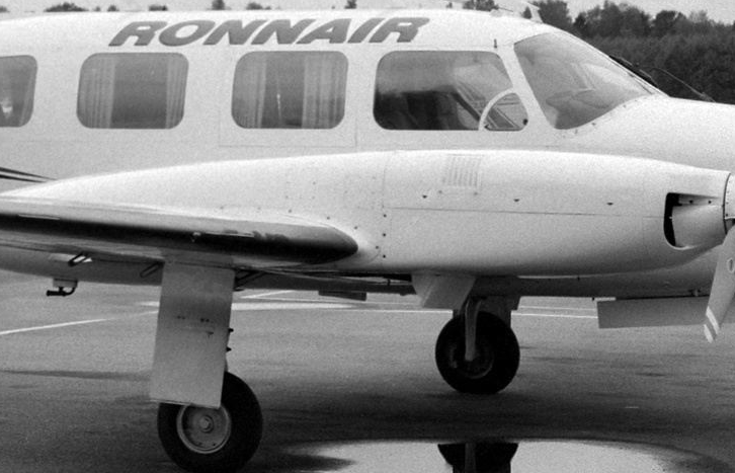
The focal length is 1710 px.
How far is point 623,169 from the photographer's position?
9571 millimetres

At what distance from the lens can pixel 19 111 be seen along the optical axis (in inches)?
461

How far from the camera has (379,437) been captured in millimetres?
11220

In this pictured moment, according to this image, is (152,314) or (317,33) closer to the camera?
(317,33)

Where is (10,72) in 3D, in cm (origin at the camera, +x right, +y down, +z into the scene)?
(-249, -114, 1177)

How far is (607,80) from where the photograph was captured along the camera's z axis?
11273 millimetres

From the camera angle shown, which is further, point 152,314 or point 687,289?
point 152,314

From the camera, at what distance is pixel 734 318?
415 inches

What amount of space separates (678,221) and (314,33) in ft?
9.89

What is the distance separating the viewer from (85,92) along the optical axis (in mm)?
11573

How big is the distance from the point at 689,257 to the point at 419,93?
2.13m

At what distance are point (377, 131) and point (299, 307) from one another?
8461 mm

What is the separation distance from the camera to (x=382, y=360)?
48.8 ft

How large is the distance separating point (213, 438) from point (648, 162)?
291cm

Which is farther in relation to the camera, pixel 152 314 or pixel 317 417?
pixel 152 314

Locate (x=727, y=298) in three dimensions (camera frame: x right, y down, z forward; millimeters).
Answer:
(1985, 338, 9870)

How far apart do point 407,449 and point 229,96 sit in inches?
101

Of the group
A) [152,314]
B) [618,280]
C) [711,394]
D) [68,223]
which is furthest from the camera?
[152,314]

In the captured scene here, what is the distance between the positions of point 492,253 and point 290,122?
2.17 m

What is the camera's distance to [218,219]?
377 inches

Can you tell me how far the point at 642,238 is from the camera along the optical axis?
31.1 ft

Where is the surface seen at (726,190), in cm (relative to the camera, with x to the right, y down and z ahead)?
(191, -25, 951)

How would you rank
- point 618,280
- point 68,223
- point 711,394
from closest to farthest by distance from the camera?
point 68,223, point 618,280, point 711,394
